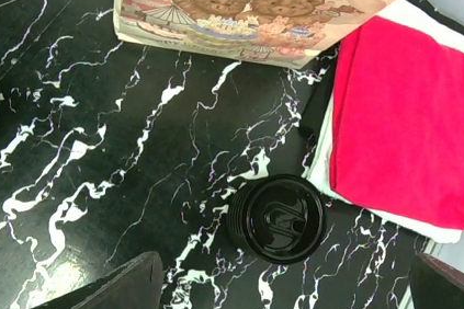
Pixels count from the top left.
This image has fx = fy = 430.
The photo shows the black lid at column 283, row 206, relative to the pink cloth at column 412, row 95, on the left.
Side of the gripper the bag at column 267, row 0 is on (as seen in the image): left
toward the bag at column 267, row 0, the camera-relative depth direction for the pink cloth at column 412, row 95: closer
